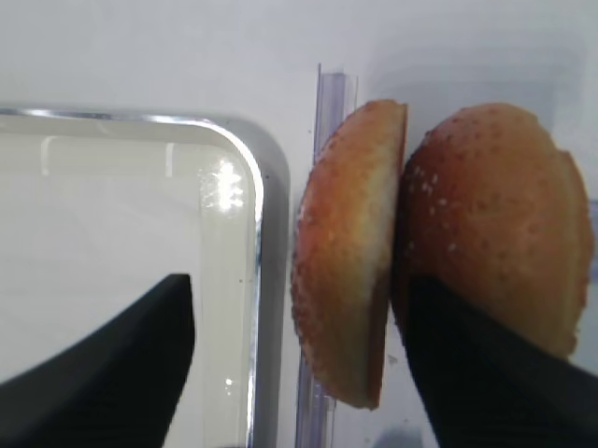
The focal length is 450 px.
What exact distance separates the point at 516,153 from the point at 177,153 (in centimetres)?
14.3

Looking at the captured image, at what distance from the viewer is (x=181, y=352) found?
11.0cm

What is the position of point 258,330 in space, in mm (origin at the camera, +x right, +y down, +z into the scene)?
(-20, 56, 209)

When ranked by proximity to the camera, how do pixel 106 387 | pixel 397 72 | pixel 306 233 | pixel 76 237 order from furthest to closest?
pixel 76 237
pixel 397 72
pixel 306 233
pixel 106 387

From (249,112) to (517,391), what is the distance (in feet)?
0.531

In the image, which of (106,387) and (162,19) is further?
(162,19)

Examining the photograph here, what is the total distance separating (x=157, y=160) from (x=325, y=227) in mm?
123

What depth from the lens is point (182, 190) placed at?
0.207 metres

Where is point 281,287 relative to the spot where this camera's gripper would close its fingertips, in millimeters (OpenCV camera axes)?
(-9, 11, 89)

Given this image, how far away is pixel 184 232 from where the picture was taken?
210 millimetres

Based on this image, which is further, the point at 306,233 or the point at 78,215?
the point at 78,215

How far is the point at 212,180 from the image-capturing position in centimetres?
20.5

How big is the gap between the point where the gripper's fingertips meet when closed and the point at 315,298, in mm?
13

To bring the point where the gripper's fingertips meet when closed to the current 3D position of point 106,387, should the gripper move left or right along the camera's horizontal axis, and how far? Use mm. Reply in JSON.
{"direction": "left", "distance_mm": 29}

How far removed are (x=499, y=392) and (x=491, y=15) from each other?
16.3 cm

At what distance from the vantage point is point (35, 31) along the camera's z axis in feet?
0.677

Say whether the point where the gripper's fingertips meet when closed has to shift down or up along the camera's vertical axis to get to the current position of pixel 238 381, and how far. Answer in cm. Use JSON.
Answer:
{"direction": "down", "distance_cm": 5.7}

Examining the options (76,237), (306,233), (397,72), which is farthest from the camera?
(76,237)

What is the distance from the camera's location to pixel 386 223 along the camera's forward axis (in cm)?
10.5

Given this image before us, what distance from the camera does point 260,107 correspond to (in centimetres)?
20.1

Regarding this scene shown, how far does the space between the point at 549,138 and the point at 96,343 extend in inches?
4.47

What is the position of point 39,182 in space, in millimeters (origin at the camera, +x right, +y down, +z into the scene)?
(-121, -12, 213)

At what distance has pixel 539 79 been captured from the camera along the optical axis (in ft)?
0.614

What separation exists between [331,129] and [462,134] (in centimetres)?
8.1

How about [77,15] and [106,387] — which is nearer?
[106,387]

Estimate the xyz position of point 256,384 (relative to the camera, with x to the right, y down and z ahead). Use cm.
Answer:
(-2.0, 7.8, 20.4)

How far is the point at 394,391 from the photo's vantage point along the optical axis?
0.694 ft
